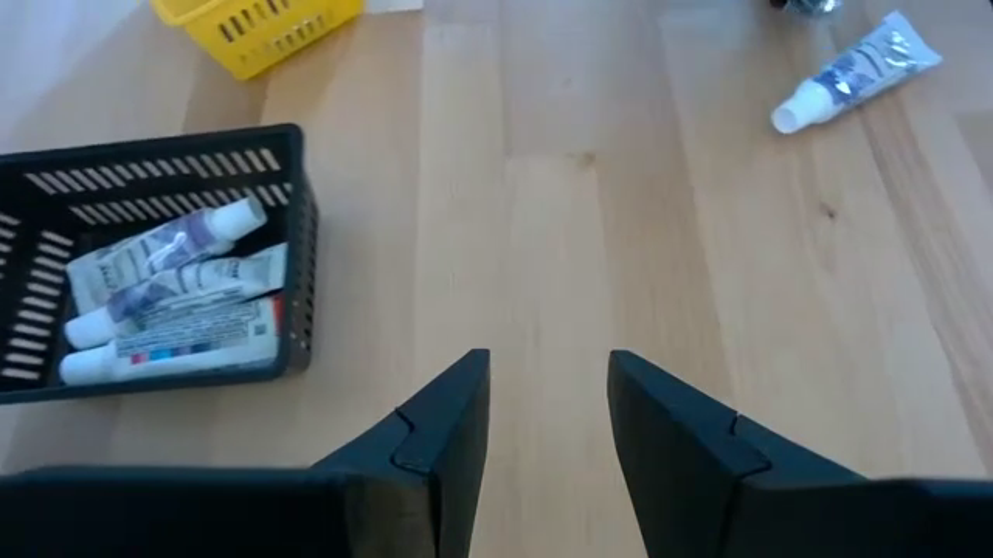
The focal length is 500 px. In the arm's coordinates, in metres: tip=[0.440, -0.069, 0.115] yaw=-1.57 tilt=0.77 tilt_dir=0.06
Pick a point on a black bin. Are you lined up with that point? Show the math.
Black bin: pixel (90, 194)
Spot straight below the gripper: (541, 438)
Offset right in the image ~ -0.214 m
Offset up in the image ~ 0.111 m
Image right, in the arm's axes = (cos(yaw), sin(yaw)) = (cos(-1.57), sin(-1.57)) = (0.001, -1.000)
Image up, in the arm's axes = (-sin(yaw), cos(yaw)) = (1.000, 0.001)
Move = offset right * image right + offset up * image up = -0.214 * (0.001, -1.000) + 0.111 * (1.000, 0.001) = (0.111, 0.214) m
Goal = tip + move = (0.440, -0.069) + (0.111, 0.214) = (0.551, 0.145) m
Length of the move = sqrt(0.111**2 + 0.214**2) = 0.241 m
Lined up (within 0.02 m)? 0.241 >= 0.02, so no
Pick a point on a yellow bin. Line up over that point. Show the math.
Yellow bin: pixel (250, 31)
Spot straight below the gripper: (541, 438)
Offset right in the image ~ -0.151 m
Offset up in the image ~ 0.209 m
Image right, in the arm's axes = (cos(yaw), sin(yaw)) = (cos(-1.57), sin(-1.57)) = (0.001, -1.000)
Image up, in the arm's axes = (-sin(yaw), cos(yaw)) = (1.000, 0.001)
Move = offset right * image right + offset up * image up = -0.151 * (0.001, -1.000) + 0.209 * (1.000, 0.001) = (0.209, 0.151) m
Goal = tip + move = (0.440, -0.069) + (0.209, 0.151) = (0.649, 0.082) m
Length of the move = sqrt(0.209**2 + 0.151**2) = 0.258 m
Lined up before the move (within 0.02 m)? 0.258 >= 0.02, so no
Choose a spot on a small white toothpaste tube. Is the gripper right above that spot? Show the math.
Small white toothpaste tube: pixel (211, 284)
Spot straight below the gripper: (541, 438)
Offset right in the image ~ -0.150 m
Offset up in the image ~ 0.067 m
Image right, in the arm's axes = (cos(yaw), sin(yaw)) = (cos(-1.57), sin(-1.57)) = (0.001, -1.000)
Image up, in the arm's axes = (-sin(yaw), cos(yaw)) = (1.000, 0.001)
Move = offset right * image right + offset up * image up = -0.150 * (0.001, -1.000) + 0.067 * (1.000, 0.001) = (0.067, 0.150) m
Goal = tip + move = (0.440, -0.069) + (0.067, 0.150) = (0.507, 0.081) m
Length of the move = sqrt(0.067**2 + 0.150**2) = 0.164 m
Lined up (within 0.02 m)? 0.164 >= 0.02, so no
